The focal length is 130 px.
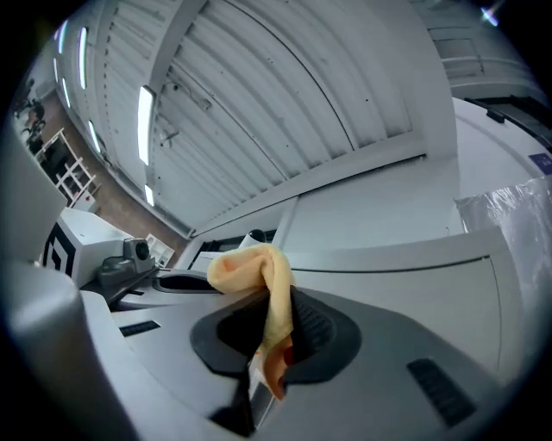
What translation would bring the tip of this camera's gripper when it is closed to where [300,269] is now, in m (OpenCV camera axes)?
(0.039, 0.018, 0.080)

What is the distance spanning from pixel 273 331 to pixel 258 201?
165.0 centimetres

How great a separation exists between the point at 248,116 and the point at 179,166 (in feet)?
5.215

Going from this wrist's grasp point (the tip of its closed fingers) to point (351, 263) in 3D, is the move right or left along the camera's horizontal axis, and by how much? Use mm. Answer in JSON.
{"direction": "right", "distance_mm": 95}

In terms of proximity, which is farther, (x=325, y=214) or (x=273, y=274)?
(x=325, y=214)

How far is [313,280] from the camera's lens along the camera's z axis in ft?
0.530

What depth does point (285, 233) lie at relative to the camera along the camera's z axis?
3.423 feet

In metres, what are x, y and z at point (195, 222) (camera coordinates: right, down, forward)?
(-2.601, 0.042, 3.680)

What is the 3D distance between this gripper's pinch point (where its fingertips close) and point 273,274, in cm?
1.3

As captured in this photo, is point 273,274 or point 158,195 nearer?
point 273,274

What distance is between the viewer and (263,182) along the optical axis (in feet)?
5.062

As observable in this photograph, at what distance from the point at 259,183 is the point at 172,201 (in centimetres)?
303.3

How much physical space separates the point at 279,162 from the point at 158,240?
495.5 centimetres

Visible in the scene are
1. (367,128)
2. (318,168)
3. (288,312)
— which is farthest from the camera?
(318,168)

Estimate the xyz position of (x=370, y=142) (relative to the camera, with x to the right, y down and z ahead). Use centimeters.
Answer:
(72.3, -62.4, 81.6)

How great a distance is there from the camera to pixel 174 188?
2.415 meters

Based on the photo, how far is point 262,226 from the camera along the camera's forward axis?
1.818m

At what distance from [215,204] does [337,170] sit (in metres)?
2.209

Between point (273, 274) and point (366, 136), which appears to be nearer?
point (273, 274)

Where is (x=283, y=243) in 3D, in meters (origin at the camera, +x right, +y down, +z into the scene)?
(0.035, 0.169, 0.991)

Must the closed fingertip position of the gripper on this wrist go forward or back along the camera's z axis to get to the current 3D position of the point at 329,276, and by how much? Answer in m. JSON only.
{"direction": "forward", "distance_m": 0.044}

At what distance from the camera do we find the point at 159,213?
3.665m

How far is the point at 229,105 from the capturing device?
897 millimetres

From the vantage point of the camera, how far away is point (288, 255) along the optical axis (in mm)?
220

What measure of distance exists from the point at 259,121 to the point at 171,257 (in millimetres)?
5164

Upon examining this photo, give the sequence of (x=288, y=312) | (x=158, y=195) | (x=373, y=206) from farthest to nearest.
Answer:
(x=158, y=195) → (x=373, y=206) → (x=288, y=312)

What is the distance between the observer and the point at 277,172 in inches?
53.88
